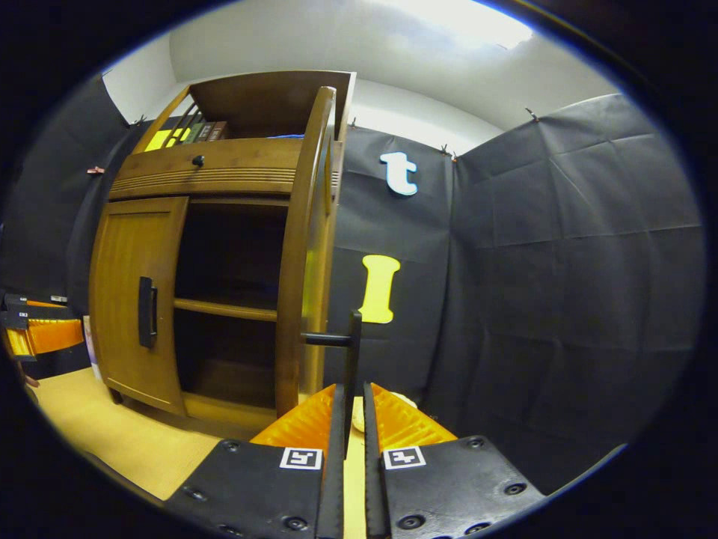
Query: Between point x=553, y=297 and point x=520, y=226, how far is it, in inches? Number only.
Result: 13.4
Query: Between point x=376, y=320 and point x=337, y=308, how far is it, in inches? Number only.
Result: 7.4
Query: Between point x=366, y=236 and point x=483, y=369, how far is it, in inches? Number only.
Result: 32.3
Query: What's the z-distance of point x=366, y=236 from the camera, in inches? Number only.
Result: 41.4
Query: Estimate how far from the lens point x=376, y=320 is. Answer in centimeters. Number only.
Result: 104.1
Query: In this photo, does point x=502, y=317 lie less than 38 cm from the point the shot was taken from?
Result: no
